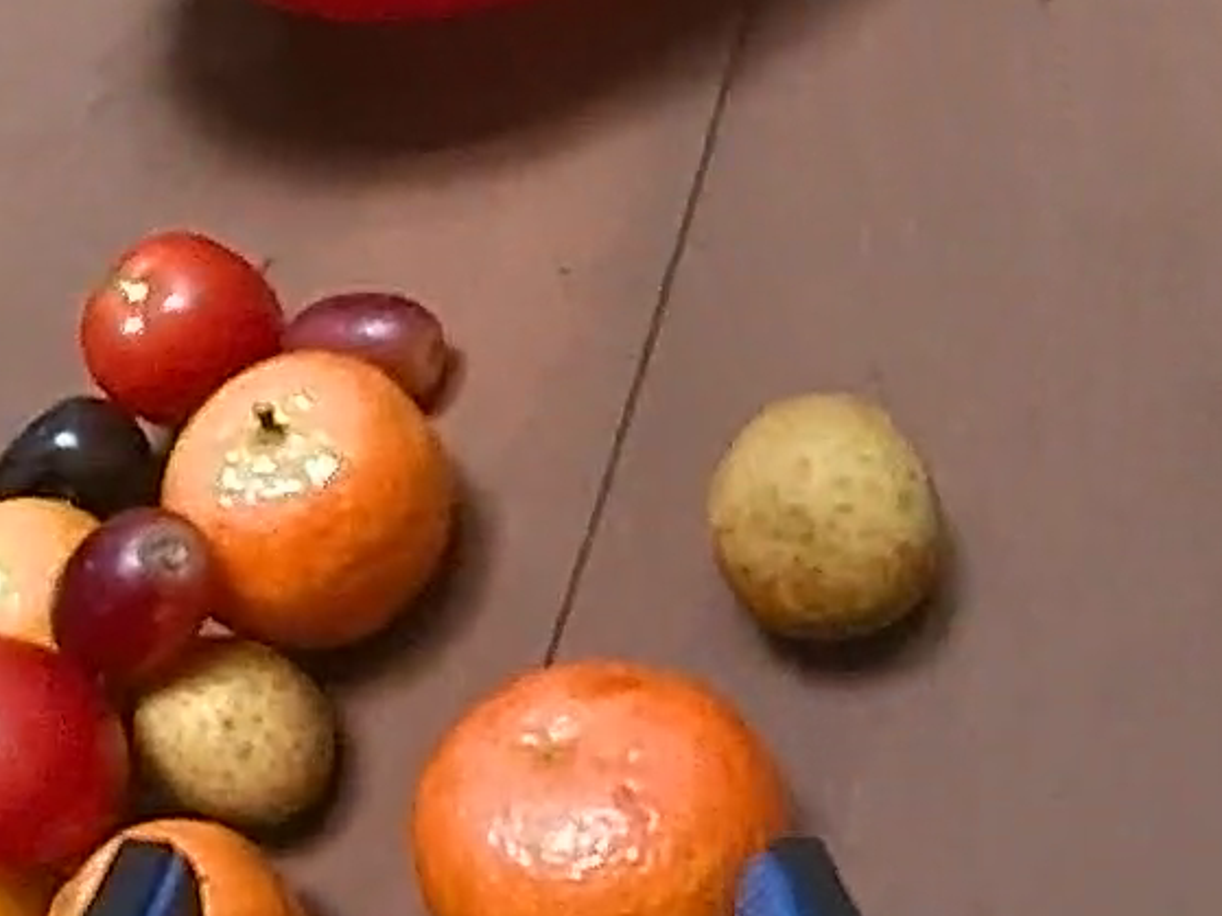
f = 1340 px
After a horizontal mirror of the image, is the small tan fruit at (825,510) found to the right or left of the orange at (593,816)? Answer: left
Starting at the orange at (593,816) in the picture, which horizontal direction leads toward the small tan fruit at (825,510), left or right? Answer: right
